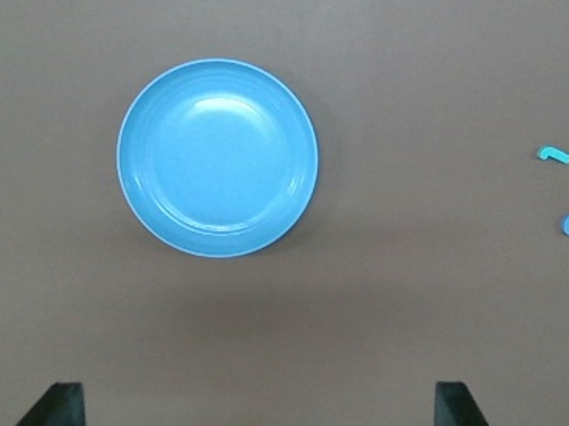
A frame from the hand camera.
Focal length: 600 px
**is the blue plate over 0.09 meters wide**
yep

